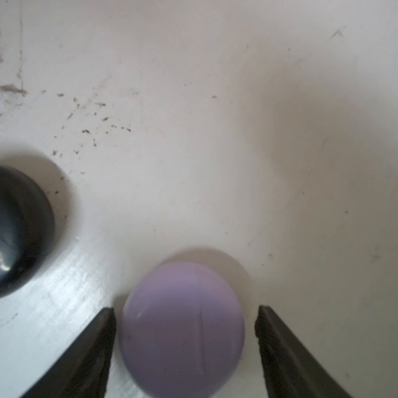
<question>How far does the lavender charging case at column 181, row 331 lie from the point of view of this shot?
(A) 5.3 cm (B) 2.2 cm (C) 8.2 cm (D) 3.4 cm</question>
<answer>(C) 8.2 cm</answer>
